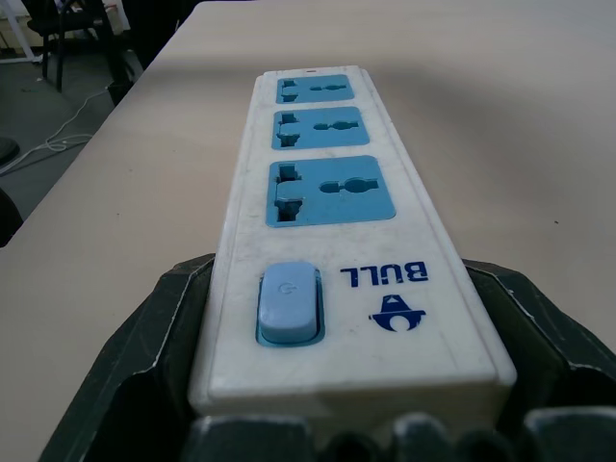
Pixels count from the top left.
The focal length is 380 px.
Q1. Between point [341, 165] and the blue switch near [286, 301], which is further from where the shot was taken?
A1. point [341, 165]

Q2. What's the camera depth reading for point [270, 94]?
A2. 161 millimetres

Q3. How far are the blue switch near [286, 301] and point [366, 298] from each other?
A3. 15 millimetres

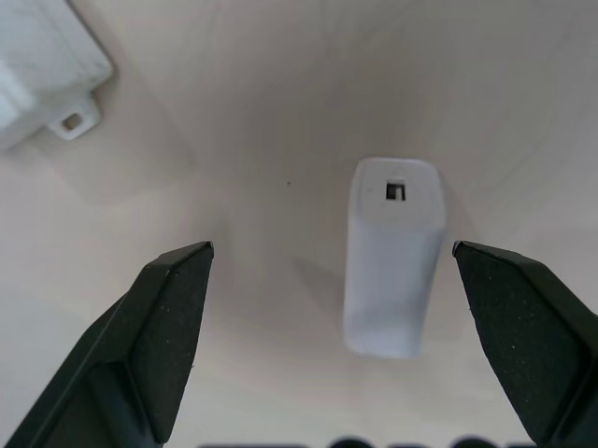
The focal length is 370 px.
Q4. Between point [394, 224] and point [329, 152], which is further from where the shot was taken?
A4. point [329, 152]

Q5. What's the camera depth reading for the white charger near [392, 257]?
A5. 95 millimetres

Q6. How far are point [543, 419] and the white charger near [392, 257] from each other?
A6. 45 millimetres

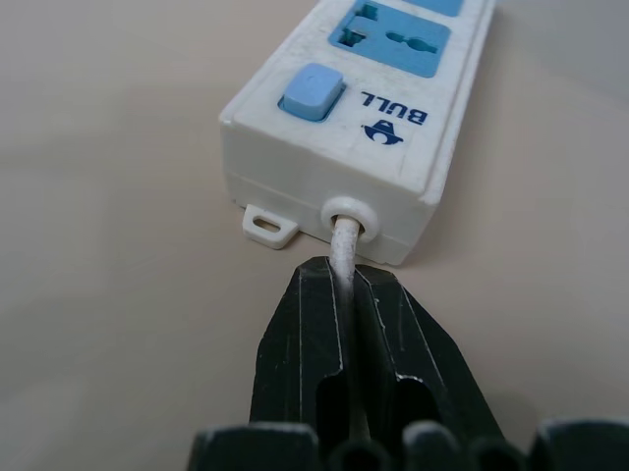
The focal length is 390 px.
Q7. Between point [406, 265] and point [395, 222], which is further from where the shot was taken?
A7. point [406, 265]

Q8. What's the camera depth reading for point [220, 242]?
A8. 122 millimetres

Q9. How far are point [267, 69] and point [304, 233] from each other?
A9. 49 millimetres

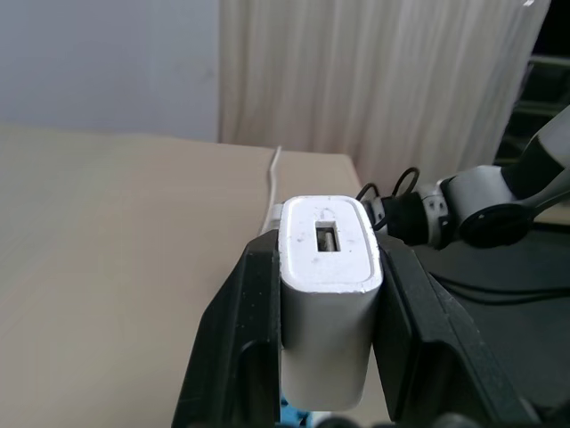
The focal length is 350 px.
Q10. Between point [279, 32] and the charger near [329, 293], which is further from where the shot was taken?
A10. point [279, 32]

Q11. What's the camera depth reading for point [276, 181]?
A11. 618 millimetres

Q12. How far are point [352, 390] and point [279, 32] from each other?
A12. 1470 millimetres

